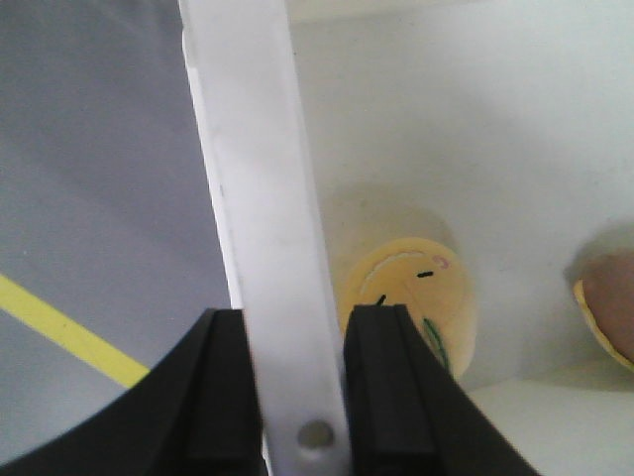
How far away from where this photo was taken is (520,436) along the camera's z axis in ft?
0.847

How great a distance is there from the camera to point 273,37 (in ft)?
0.270

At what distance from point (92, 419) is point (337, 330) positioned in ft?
0.129

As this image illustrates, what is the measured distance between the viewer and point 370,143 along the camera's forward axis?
315mm

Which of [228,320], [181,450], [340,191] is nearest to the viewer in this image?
[181,450]

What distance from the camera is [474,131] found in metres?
0.332

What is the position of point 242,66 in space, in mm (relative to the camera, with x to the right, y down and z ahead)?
(-10, -25, 82)

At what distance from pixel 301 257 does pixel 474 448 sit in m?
0.037

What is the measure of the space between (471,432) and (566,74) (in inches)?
13.12

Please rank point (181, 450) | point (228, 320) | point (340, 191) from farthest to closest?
1. point (340, 191)
2. point (228, 320)
3. point (181, 450)

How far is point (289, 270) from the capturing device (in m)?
0.082

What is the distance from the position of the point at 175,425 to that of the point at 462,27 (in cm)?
32.0

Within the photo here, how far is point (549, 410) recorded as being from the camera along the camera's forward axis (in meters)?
0.289

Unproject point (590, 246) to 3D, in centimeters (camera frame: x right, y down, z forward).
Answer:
(20.1, 2.2, 34.7)

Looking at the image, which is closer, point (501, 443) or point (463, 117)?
point (501, 443)

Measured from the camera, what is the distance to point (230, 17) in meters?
0.081

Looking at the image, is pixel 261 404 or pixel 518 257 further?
pixel 518 257

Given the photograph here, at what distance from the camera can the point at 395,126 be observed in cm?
32.0

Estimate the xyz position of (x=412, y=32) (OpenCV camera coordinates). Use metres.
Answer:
(0.070, -0.118, 0.318)

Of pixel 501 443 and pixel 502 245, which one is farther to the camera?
pixel 502 245

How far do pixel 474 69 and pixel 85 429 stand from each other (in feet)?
1.057

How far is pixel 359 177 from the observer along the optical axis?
311 millimetres

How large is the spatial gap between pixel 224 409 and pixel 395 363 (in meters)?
0.030
